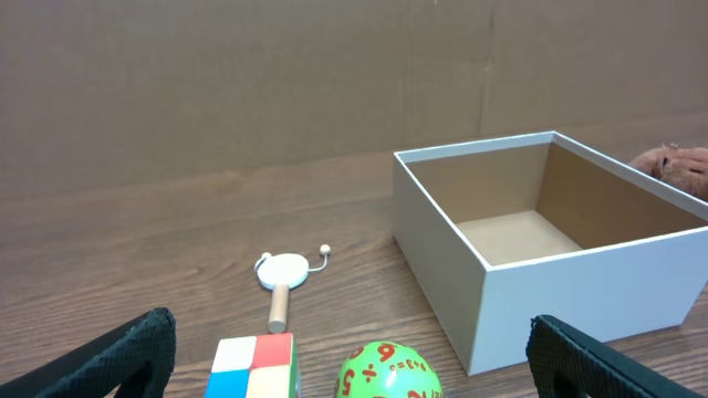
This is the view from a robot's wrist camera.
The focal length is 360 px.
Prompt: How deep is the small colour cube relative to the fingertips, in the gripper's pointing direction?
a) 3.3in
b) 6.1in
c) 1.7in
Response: a

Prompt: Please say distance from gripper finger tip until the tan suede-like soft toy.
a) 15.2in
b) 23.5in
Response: a

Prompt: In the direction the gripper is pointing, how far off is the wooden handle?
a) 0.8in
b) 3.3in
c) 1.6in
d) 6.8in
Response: d

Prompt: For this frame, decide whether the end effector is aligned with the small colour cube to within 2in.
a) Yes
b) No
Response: b

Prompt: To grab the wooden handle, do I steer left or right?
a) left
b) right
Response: a

